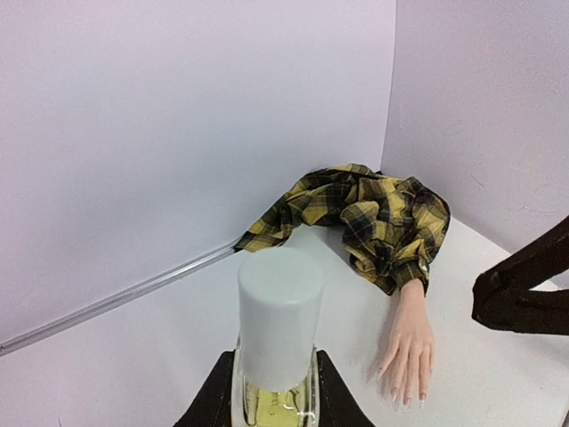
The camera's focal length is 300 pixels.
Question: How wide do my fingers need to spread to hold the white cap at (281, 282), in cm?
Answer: Probably around 1.5 cm.

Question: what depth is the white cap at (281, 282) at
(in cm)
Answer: I'd estimate 5.2 cm.

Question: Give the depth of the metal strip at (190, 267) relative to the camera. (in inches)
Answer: I'd say 24.5 in.

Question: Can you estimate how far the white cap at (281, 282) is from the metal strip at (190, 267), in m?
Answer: That's roughly 0.609 m.

